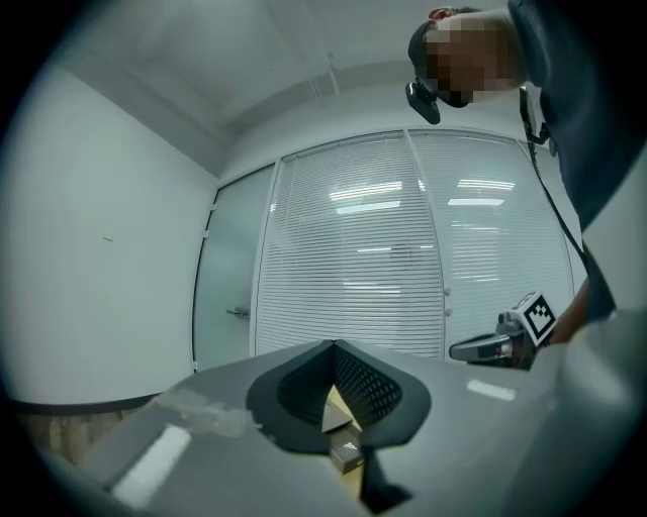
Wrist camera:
Which is farther away in this picture, the point at (217, 305) or the point at (436, 211)? Reply in plain English. -> The point at (217, 305), I'd say.
Range to the point at (288, 267) in inches? Roughly is fine. Reply in plain English. -> It's about 37 inches away.
Depth estimate for the point at (228, 336), please. Give it in inches. Roughly is fine. Reply in plain English. -> Estimated at 39 inches.
nearer the camera? the point at (191, 229) or the point at (234, 354)
Reply in plain English. -> The point at (234, 354) is nearer.
Any idea how far the point at (288, 267) is from the point at (234, 354) in inches? Roughly is fine. Reply in plain English. -> Somewhere around 32 inches.
How far is the point at (241, 345) from where the picture was taken in inches? Roughly is fine. Reply in plain English. -> 37 inches.
The point at (191, 229) from the point at (228, 336), distance in inches? Roughly is fine. Reply in plain English. -> approx 46 inches
